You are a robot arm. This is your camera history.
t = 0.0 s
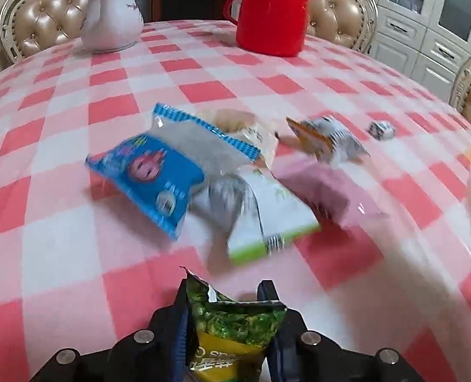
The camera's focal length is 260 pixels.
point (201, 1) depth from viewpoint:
1825 millimetres
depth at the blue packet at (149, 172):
130 millimetres
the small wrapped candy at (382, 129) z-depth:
255 millimetres
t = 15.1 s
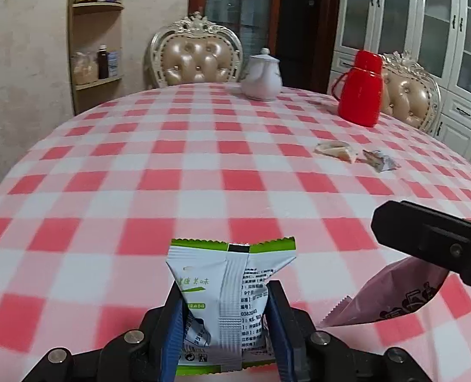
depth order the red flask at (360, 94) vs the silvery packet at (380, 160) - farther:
The red flask
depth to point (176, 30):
1217 millimetres
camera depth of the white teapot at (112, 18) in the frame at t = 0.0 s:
348 millimetres
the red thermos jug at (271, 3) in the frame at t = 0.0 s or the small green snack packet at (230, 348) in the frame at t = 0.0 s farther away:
The red thermos jug
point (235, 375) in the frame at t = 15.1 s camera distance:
139 millimetres
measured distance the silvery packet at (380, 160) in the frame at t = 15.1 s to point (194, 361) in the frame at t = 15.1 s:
459 millimetres
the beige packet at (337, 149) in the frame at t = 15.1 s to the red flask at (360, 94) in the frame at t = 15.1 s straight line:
350 millimetres
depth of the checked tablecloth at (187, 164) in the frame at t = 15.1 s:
378 millimetres
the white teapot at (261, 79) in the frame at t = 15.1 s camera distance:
710 millimetres
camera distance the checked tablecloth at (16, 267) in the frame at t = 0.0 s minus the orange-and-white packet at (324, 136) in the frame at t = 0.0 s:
-86 millimetres
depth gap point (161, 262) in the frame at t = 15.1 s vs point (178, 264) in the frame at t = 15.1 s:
107 millimetres
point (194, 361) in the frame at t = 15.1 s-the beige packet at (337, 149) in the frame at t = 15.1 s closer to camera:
Point (194, 361) in the frame at t = 15.1 s
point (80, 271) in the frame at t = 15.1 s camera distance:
196 millimetres
